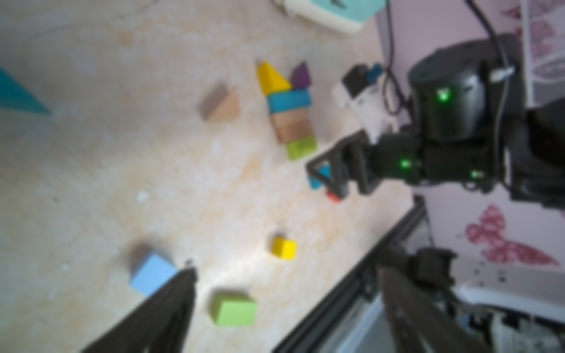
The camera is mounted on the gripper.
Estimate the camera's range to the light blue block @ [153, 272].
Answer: About 19.4 cm
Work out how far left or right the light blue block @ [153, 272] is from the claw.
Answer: Left 12.9 cm
